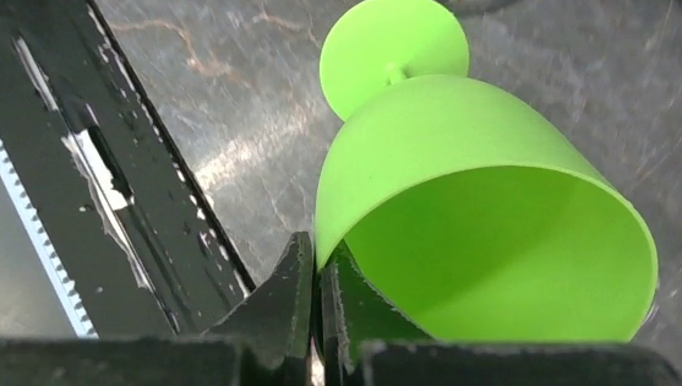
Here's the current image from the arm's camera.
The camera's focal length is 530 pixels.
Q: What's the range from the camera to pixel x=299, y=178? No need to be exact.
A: about 39 centimetres
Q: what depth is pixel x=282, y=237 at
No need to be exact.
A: about 38 centimetres
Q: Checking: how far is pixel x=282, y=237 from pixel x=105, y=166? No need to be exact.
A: about 15 centimetres
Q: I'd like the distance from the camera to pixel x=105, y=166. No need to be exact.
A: about 40 centimetres
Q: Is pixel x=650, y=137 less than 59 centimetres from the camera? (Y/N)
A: Y
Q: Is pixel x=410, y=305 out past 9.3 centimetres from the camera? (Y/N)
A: Y
